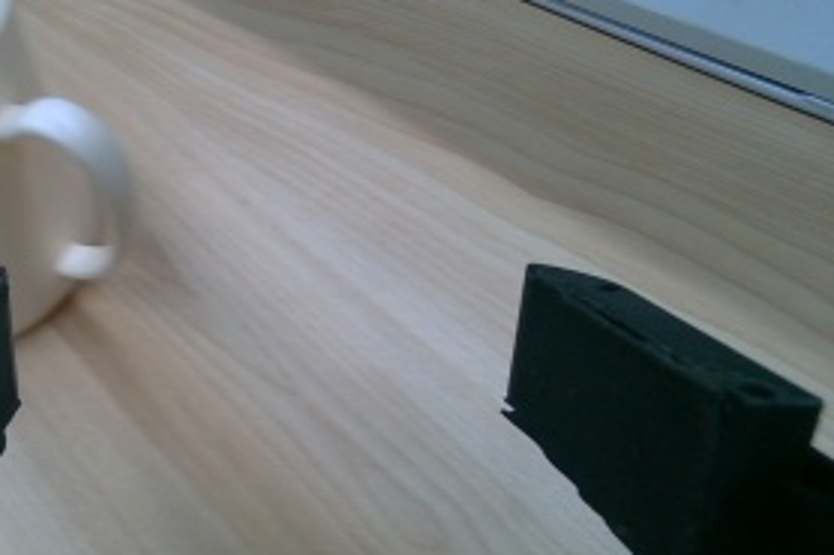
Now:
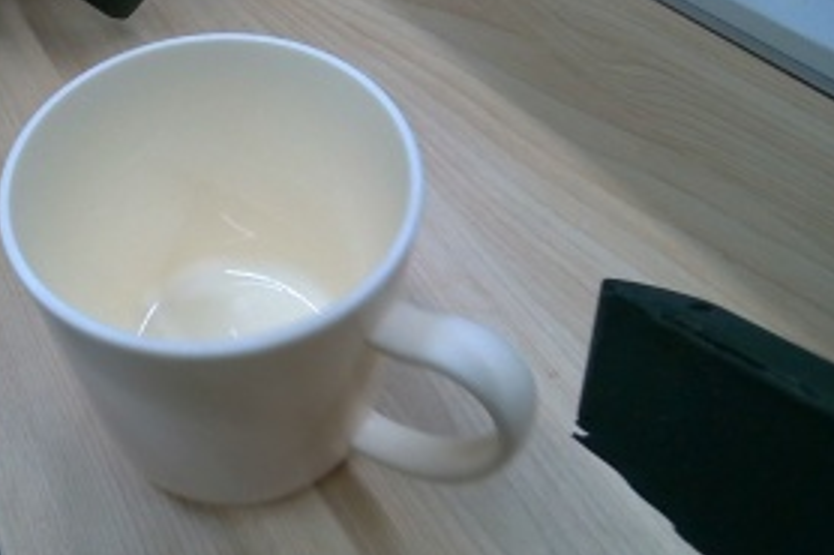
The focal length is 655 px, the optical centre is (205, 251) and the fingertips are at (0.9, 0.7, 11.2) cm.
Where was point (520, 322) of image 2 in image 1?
[221, 174]
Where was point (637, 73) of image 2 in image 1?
out of view
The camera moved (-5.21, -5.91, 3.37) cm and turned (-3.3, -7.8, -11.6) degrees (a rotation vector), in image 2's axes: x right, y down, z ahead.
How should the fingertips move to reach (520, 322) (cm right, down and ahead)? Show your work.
In image 1: (221, 174)
Lens distortion: small
With the camera's turn undone = (221, 174) rotated by (3.3, 7.8, 11.6) degrees = (330, 148)
Disparity in x = 330 - 520 = -190 px
Pixels from centre = 330 - 205 = 125 px
Depth = (focal length · move right - pixels from centre · move ahead) / disparity = (655 · (-5.21) - 125 · 3.37) / (-190) = (-3412.55 - 421.25) / (-190) = -3833.8 / (-190) = 20.2 cm
Right of the camera = (x - centre x) · depth / focal length = (520 - 205) · 20.2 / 655 = 9.7 cm
Down from the camera = (y - centre y) · depth / focal length = (322 - 251) · 20.2 / 655 = 2.2 cm
Offset = (right, down, depth) - fingertips = (9.7, 2.2, 20.2) - (0.9, 0.7, 11.2) = (8.8, 1.5, 9.0) cm
Is that point where the fingertips would close? no
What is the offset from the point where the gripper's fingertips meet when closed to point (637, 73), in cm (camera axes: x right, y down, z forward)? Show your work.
In image 1: out of view, so can't triangulate
Depth by eye ≈ 25.5 cm
Right of the camera ≈ 17.0 cm
Down from the camera ≈ -7.0 cm
Offset = (right, down, depth) - fingertips = (17.0, -7.0, 25.5) - (0.9, 0.7, 11.2) = (16.1, -7.7, 14.3) cm
Is that point where the fingertips would close? no
